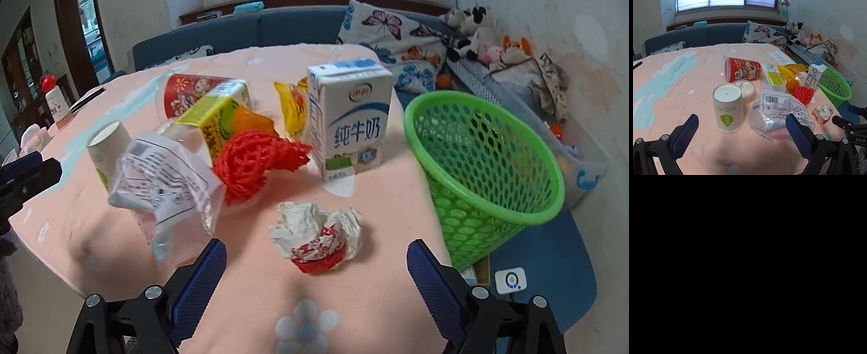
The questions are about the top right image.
The blue sofa @ (713, 35) and the yellow-green box @ (773, 76): which one is nearer to the camera?
Answer: The yellow-green box.
what depth is the upside-down paper cup @ (727, 107) at
Give it in metres.
Answer: Approx. 0.175 m.
need width of the upside-down paper cup @ (727, 107)
Give it in metres.
Answer: Approx. 0.052 m.
Distance from the pink table @ (675, 95) to the yellow-green box @ (773, 76) in metres?
Answer: Approx. 0.292 m.
